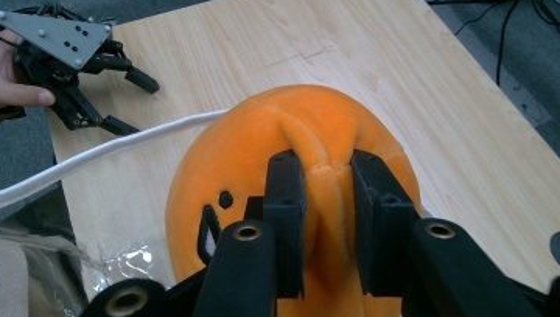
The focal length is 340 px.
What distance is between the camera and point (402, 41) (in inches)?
20.24

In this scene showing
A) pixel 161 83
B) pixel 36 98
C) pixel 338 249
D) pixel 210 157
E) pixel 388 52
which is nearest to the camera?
pixel 338 249

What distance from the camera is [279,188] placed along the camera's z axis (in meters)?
0.080

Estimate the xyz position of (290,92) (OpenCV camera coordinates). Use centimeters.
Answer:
(0.4, -2.5, 12.5)

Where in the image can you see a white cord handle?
[81, 162]

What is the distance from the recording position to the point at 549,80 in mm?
1312

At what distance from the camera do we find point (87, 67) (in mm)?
397

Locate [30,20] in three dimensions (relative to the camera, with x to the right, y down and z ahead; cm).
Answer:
(-22.8, -12.6, 31.4)

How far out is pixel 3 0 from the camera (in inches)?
52.91

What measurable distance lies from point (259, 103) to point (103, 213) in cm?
33.7

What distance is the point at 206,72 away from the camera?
47.5cm

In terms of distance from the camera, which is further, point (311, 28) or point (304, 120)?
point (311, 28)

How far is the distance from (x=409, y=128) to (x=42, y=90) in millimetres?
431

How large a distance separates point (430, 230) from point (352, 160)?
3.2 centimetres

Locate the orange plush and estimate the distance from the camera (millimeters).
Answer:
[259,137], 111 millimeters

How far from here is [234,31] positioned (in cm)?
50.8

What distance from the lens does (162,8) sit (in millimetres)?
1397

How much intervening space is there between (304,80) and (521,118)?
31.6 cm

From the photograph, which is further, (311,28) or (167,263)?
(311,28)
